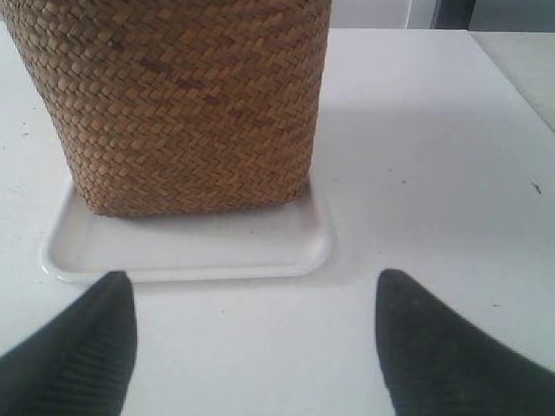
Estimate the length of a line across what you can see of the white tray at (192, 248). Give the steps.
Physical size ≈ 20.4 cm
Edge pixels: (46, 235), (330, 225)
Size in the image = √((330 − 46)² + (235 − 225)²) = 284 px
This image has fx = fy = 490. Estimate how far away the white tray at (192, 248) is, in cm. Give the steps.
Distance = focal length × physical size / size in the image = 490 × 20.4 / 284 = 35.2 cm
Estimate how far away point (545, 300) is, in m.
0.318
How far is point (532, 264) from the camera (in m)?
0.342
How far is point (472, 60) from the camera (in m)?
0.599
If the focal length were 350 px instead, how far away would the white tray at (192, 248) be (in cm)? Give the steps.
Distance = focal length × physical size / size in the image = 350 × 20.4 / 284 = 25.1 cm
